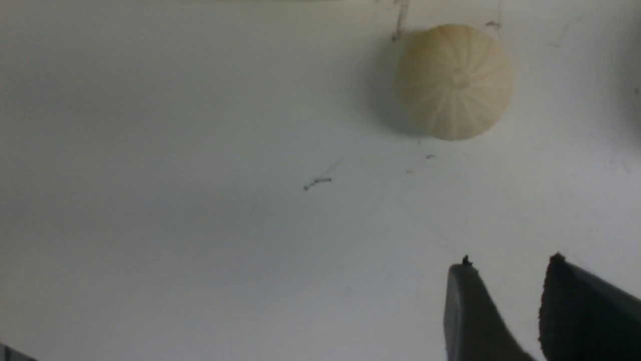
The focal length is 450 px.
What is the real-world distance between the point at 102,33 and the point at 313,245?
177 millimetres

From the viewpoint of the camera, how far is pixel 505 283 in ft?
0.805

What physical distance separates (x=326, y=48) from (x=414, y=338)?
6.66 inches

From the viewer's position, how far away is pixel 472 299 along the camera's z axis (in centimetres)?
9.4

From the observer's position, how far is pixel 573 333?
0.307 feet

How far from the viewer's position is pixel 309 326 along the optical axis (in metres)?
0.272

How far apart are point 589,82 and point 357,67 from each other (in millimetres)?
115

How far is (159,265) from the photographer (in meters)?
0.286

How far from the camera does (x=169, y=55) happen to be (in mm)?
265

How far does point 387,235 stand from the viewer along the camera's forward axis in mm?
254

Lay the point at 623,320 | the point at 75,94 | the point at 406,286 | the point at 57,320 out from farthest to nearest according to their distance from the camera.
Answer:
the point at 57,320
the point at 75,94
the point at 406,286
the point at 623,320

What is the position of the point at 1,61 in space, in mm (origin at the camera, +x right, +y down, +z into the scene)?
(-209, -81, 288)

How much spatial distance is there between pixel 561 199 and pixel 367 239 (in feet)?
0.335

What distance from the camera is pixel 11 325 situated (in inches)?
12.46

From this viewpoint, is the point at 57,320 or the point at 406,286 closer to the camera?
the point at 406,286

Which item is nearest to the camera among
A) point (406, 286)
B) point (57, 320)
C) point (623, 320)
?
point (623, 320)

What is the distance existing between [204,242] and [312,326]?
8.3 centimetres

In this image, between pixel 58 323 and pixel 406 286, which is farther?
pixel 58 323

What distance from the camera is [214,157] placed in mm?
268

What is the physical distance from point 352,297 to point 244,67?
145mm

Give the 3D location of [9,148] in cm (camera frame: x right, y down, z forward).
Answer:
(-20.7, -2.6, 29.5)

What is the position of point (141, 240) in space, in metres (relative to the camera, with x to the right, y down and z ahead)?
(-0.118, 0.033, 0.286)

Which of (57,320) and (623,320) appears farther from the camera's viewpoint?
(57,320)
